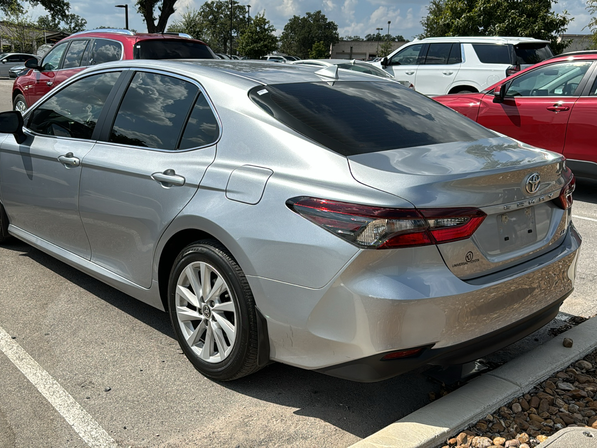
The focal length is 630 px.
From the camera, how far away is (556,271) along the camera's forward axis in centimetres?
321

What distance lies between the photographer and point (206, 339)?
10.7 feet

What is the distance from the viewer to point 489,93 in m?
8.56

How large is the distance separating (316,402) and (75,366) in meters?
1.34

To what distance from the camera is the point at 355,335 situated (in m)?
2.64

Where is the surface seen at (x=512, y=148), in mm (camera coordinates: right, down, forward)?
(1131, -401, 3367)

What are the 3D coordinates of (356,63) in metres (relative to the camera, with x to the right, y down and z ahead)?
(1.35, -3.75, 14.76)

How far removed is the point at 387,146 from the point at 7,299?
287 centimetres

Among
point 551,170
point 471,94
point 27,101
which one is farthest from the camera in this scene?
point 27,101

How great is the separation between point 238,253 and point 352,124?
91 centimetres

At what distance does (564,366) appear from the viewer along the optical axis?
3435 millimetres

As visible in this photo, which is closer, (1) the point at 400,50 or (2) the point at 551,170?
(2) the point at 551,170

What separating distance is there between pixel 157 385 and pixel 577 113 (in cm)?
629

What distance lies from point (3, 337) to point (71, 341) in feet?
1.34

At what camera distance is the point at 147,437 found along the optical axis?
283 cm

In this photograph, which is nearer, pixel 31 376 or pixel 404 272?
pixel 404 272

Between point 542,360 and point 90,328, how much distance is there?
266 cm

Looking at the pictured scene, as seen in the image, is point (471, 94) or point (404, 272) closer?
point (404, 272)

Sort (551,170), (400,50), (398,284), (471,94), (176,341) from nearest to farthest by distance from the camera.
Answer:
(398,284) → (551,170) → (176,341) → (471,94) → (400,50)

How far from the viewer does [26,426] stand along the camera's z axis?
112 inches

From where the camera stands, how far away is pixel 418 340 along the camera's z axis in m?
2.66

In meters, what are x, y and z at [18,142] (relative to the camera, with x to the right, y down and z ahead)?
(-2.09, -0.61, 4.63)

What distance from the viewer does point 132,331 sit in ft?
12.8
